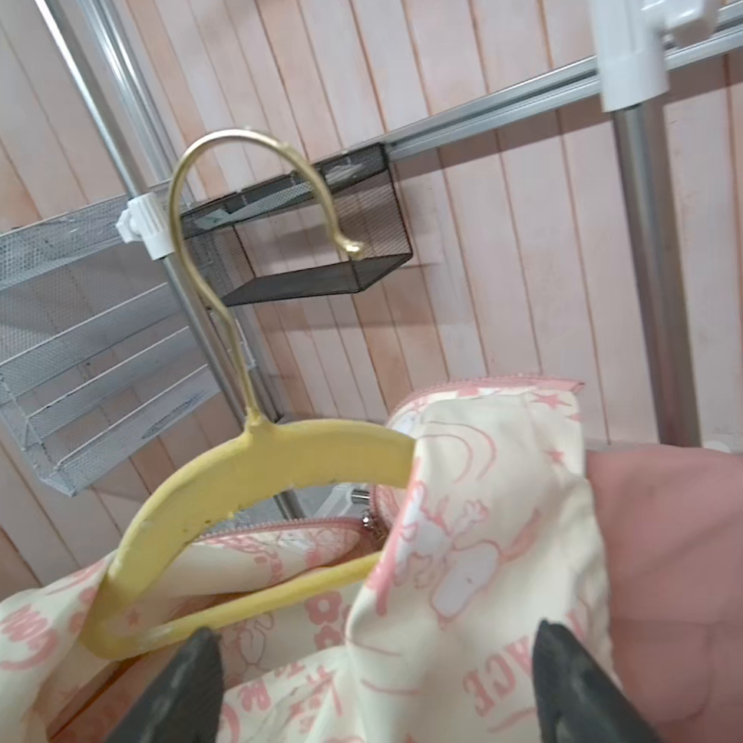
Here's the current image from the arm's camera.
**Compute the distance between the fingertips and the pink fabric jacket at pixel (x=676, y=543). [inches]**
approx. 5.8 inches

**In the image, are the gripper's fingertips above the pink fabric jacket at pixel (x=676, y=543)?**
no

